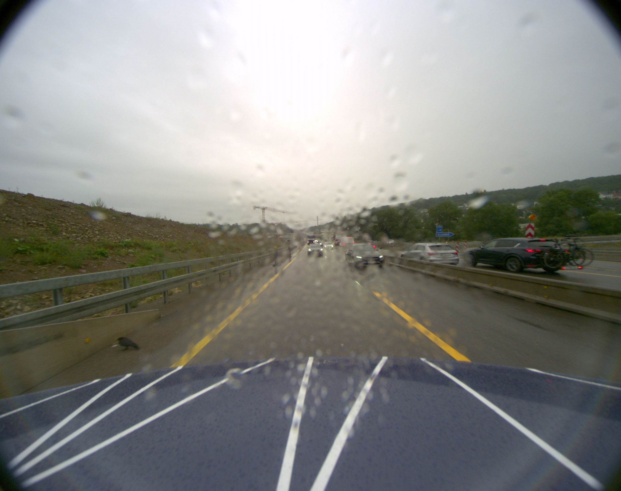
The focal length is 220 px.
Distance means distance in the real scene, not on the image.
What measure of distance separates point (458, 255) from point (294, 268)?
9380mm

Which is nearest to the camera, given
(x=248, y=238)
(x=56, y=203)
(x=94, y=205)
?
(x=56, y=203)

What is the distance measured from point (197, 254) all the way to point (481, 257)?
19.1m

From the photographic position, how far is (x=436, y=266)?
30.4 ft

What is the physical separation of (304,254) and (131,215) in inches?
765

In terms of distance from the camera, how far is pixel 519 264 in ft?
32.4

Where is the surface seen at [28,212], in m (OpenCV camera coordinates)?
(-13.28, -1.69, 10.23)

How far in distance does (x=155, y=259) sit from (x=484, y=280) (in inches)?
611

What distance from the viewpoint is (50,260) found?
25.6ft

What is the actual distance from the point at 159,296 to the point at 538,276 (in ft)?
47.0

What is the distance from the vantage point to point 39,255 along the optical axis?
26.8 ft

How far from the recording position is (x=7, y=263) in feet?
23.2

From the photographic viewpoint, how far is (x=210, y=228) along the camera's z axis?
32.2 m

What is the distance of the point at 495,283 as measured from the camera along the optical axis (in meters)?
6.29

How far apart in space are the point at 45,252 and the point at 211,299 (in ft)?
22.2

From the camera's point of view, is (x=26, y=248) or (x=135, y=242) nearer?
(x=26, y=248)

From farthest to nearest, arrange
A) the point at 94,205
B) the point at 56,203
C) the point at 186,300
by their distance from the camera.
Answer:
1. the point at 94,205
2. the point at 56,203
3. the point at 186,300

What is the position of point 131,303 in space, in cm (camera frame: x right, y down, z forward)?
(-396, 122, 479)

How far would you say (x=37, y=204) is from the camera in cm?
1144

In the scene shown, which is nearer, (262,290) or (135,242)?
(262,290)

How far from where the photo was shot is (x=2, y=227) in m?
8.49

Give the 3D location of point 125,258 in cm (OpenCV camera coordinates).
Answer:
(-963, 54, 1129)

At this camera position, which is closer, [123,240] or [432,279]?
[432,279]
